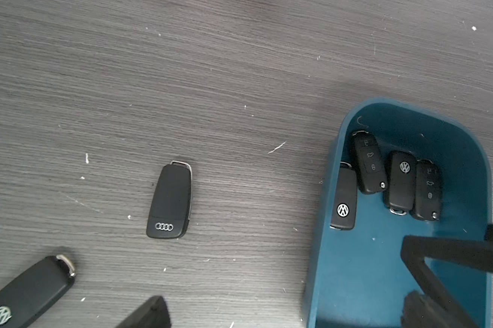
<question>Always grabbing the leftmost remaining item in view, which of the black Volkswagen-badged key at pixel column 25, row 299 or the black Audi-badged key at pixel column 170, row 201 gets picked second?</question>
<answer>The black Audi-badged key.</answer>
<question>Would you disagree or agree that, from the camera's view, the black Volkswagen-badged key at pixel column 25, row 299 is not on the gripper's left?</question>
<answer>Disagree.</answer>
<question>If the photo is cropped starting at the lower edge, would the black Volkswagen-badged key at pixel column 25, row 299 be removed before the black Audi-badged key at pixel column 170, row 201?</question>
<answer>Yes.</answer>
